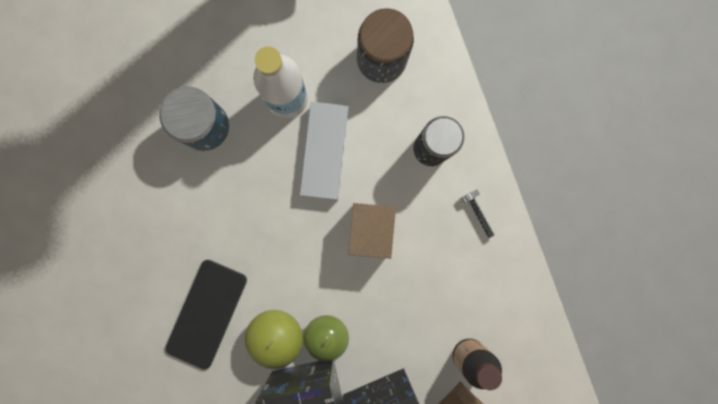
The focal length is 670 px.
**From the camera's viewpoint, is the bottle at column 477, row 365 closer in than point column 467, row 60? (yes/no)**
Yes

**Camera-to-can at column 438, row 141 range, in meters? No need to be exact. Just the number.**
0.85

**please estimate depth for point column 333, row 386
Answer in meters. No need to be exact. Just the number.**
0.84

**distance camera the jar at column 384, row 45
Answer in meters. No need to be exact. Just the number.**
0.86

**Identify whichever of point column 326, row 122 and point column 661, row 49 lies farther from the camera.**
point column 661, row 49

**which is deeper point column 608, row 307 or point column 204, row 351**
point column 608, row 307

